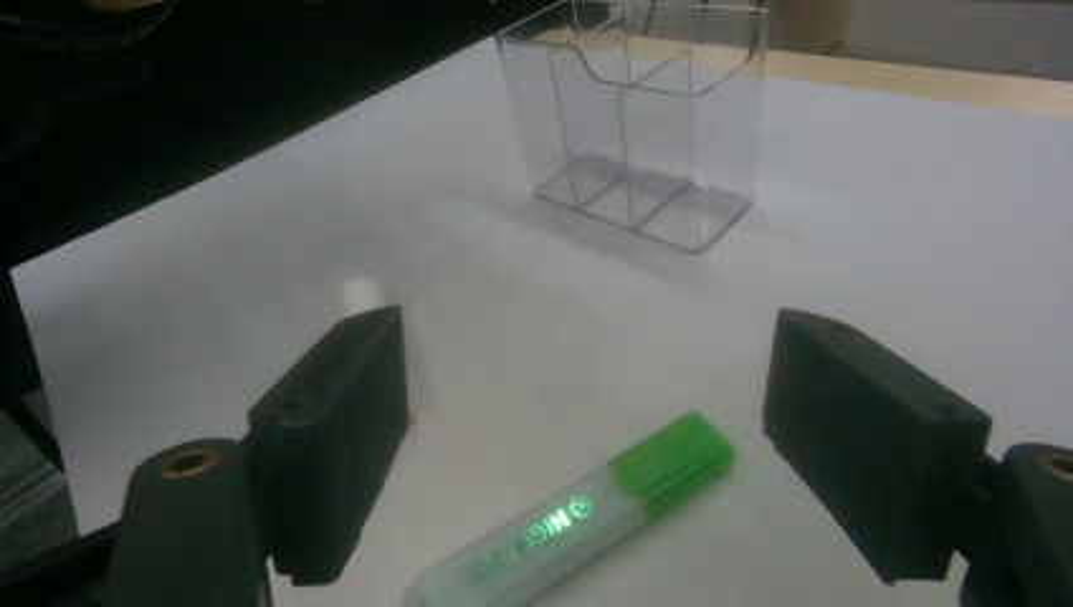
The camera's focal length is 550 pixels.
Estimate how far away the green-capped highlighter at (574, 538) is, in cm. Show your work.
Real size ≈ 2.3 cm
Endpoints: (551, 498), (588, 561)
Size in pixels = √((588 - 551)² + (561 - 498)²) = 73 px
Distance from the camera = focal length × real size / size in pixels = 550 × 2.3 / 73 = 17.3 cm
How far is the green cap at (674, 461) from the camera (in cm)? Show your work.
Real size ≈ 3.8 cm
Endpoints: (629, 492), (717, 433)
Size in pixels = √((717 - 629)² + (492 - 433)²) = 106 px
Distance from the camera = focal length × real size / size in pixels = 550 × 3.8 / 106 = 19.7 cm
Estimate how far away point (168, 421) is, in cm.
27.2
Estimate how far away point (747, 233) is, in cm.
29.2
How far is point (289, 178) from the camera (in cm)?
45.4
